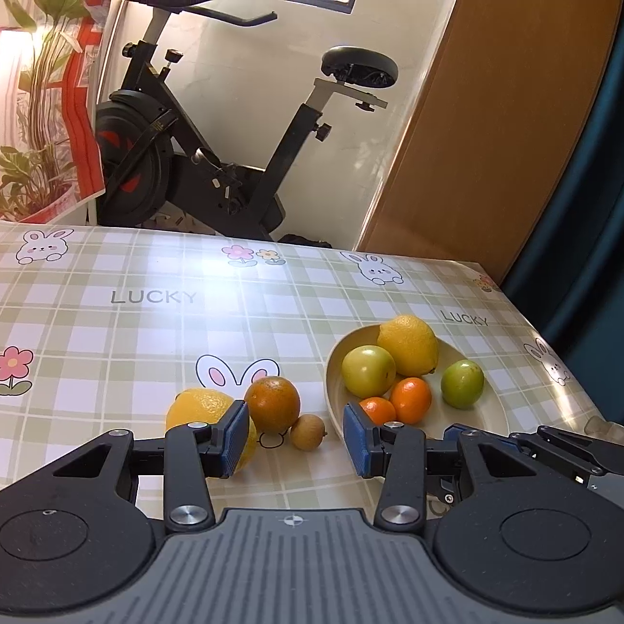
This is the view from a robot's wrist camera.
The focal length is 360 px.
Input: How much jaw opening does the small brown fruit located at <307, 432> require?
Output: 2.4cm.
Input: Checking: how far is the small brown fruit located at <307, 432> from the yellow-green fruit located at <406, 336>?
Output: 13.1cm.
Input: Which one is closer up, the yellow-green fruit located at <406, 336> or the exercise bike located at <148, 170>?
Output: The yellow-green fruit.
